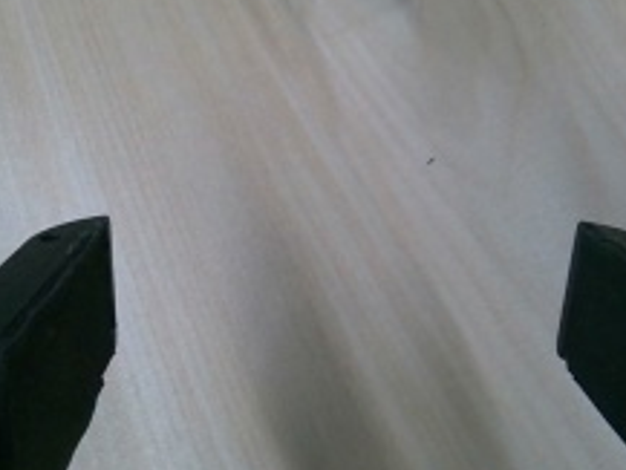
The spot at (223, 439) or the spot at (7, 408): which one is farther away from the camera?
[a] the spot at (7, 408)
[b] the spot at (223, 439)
b
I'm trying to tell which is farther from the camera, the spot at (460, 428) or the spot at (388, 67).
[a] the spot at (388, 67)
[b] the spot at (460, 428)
a
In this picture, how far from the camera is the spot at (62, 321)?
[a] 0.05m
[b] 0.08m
b
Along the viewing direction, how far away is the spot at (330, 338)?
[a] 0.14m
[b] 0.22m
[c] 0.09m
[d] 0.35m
a
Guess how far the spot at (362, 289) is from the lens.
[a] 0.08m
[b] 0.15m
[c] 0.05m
b
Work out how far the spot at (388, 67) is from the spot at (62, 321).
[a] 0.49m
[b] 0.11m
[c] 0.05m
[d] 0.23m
b
